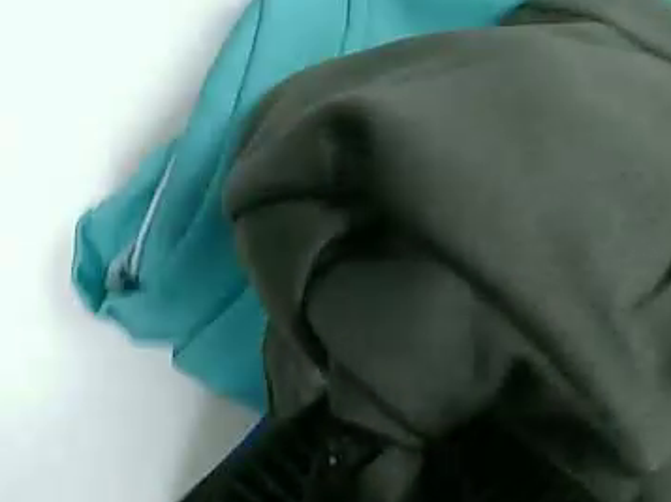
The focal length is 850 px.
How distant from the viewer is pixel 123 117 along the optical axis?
26.4 cm

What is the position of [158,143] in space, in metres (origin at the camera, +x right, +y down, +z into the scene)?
(-0.051, -0.031, 0.259)

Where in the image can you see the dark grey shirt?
(589,224)

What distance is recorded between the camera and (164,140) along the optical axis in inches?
10.18

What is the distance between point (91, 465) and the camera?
0.821 feet

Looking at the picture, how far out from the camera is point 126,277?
23.2cm

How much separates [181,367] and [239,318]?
0.02 meters

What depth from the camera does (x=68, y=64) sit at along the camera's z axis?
272mm

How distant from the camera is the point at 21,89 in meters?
0.28

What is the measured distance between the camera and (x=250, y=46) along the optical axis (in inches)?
8.72

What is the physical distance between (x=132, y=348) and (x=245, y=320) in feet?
0.16

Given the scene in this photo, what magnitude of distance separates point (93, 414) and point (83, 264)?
43 millimetres

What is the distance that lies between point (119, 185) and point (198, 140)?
5.0cm

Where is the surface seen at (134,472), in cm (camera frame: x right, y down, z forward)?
(-5.7, 6.3, 24.7)

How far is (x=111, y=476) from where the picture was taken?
24.9 centimetres
